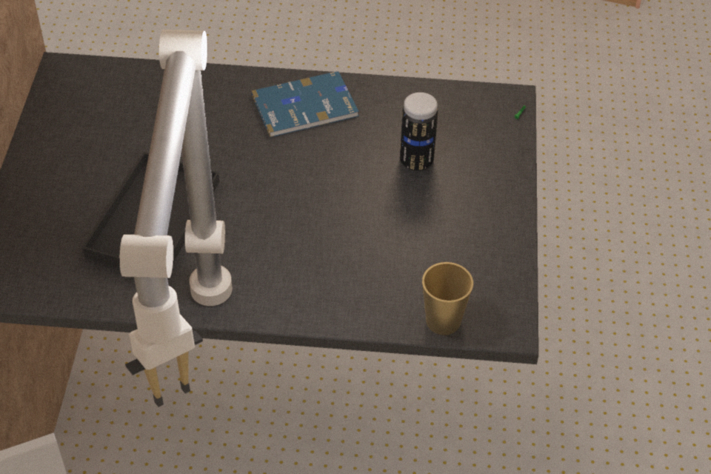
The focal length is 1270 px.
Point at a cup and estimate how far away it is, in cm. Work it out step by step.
Location: (449, 289)
Endpoints: (447, 262), (447, 334)
Span in the image = 334 - 262 = 72 px
Physical span ~ 12.3 cm
Distance = focal length * physical span / span in the image = 1270 * 12.3 / 72 = 217.0 cm
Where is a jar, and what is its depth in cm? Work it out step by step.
Location: (418, 131)
Endpoints: (402, 130), (436, 132)
Span in the image = sqrt((436 - 402)**2 + (132 - 130)**2) = 34 px
Physical span ~ 6.3 cm
Distance = focal length * physical span / span in the image = 1270 * 6.3 / 34 = 235.3 cm
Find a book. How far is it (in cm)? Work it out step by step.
Location: (304, 104)
Endpoints: (260, 114), (348, 93)
Span in the image = sqrt((348 - 260)**2 + (114 - 93)**2) = 90 px
Physical span ~ 18.4 cm
Distance = focal length * physical span / span in the image = 1270 * 18.4 / 90 = 259.6 cm
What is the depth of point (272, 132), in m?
2.451
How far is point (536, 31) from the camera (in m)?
3.845
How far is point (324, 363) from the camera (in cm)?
303.9
